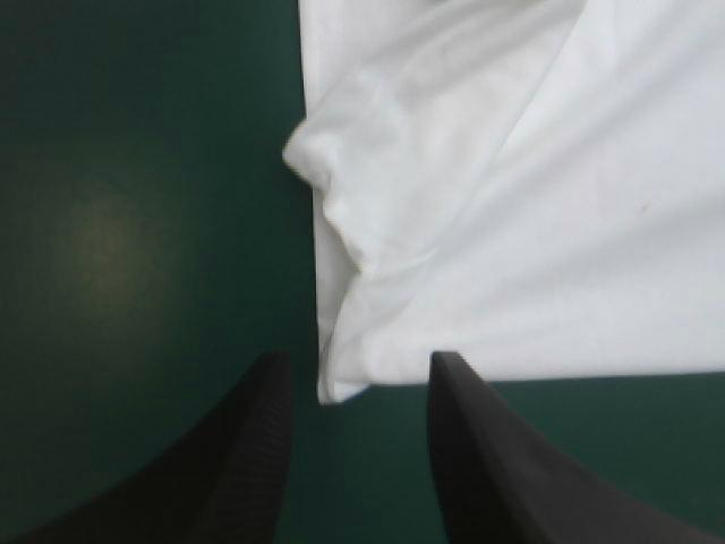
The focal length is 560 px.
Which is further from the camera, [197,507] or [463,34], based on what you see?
[463,34]

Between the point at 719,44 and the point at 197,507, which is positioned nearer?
the point at 197,507

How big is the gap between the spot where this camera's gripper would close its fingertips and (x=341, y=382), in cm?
13.2

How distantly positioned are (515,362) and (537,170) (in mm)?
86

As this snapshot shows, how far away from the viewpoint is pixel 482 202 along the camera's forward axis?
0.800 feet

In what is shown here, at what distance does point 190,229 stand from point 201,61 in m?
0.072

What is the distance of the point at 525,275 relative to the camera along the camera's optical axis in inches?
9.76

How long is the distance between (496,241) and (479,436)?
17.1 centimetres

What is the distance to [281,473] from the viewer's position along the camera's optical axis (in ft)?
0.357

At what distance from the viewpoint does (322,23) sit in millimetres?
237

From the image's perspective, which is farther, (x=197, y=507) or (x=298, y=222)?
(x=298, y=222)

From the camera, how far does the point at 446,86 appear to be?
0.231m

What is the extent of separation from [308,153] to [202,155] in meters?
0.049

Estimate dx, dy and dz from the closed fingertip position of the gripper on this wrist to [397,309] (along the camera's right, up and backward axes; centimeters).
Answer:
(1.6, 0.2, -12.9)

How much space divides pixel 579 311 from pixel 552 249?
3.0 centimetres

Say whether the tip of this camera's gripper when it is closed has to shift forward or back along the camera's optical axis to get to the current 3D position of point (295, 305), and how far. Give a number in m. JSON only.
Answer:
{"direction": "forward", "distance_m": 0.130}

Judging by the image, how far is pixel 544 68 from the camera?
22.6 centimetres

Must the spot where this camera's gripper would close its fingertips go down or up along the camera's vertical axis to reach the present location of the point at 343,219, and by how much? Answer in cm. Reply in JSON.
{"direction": "up", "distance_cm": 4.2}

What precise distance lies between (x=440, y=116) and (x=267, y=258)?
3.79 inches

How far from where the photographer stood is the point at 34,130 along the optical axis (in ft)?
0.796

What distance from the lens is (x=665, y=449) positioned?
256 mm

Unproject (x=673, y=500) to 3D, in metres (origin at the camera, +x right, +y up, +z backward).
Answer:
(0.144, -0.117, -0.259)

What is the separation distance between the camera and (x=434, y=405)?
109 mm

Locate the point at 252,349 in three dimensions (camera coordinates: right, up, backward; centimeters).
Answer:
(-4.7, -4.7, -25.2)

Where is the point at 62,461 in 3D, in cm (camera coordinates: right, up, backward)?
(-13.4, -9.9, -25.7)
